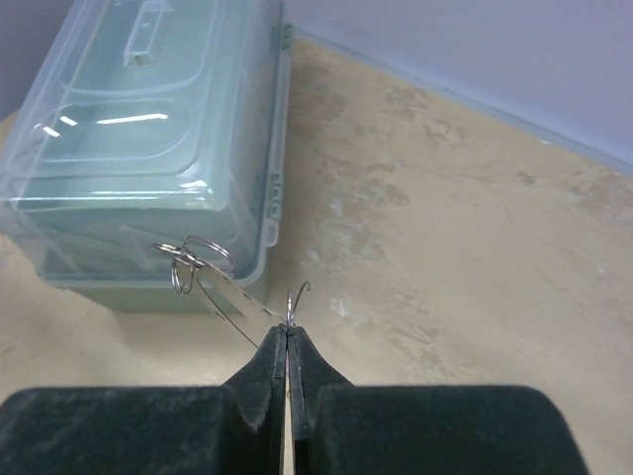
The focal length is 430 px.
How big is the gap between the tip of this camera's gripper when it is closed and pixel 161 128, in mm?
232

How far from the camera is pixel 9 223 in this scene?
0.315 metres

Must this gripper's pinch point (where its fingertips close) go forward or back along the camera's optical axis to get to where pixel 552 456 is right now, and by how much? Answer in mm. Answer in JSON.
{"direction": "back", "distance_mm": 116}

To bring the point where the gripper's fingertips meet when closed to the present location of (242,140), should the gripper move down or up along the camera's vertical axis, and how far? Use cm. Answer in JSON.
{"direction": "up", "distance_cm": 10.7}

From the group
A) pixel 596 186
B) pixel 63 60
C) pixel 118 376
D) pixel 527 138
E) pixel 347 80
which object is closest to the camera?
pixel 63 60

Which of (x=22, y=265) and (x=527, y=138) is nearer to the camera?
(x=22, y=265)

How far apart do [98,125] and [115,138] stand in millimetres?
23

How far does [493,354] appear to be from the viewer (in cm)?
43.6

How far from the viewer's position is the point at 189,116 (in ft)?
1.067

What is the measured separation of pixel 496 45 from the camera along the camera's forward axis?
563 millimetres

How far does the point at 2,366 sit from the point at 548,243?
627 mm

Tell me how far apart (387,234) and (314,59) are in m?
0.339

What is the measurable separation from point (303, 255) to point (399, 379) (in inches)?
6.75

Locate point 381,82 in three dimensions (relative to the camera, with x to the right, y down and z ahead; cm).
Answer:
(9.6, -23.1, 65.0)

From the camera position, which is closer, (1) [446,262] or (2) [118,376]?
(2) [118,376]

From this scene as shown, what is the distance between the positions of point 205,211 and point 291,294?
195 millimetres

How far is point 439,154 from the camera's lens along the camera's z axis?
1.873ft

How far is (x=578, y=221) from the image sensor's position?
1.672 ft

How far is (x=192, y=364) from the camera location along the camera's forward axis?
44.4 centimetres

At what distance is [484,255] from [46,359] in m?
0.500

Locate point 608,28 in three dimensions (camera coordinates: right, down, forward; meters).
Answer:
(0.312, -0.224, 0.475)

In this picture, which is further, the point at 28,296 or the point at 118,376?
the point at 28,296

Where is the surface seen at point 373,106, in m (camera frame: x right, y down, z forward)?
(0.080, -0.188, 0.623)

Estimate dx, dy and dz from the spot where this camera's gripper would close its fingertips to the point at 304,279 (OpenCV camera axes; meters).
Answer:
(-0.005, 0.020, 0.340)

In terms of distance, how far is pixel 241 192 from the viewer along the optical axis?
33.8cm

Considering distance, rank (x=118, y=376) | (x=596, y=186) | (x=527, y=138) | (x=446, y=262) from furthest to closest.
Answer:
(x=527, y=138) > (x=596, y=186) > (x=446, y=262) > (x=118, y=376)

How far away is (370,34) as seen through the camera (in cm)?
67.1
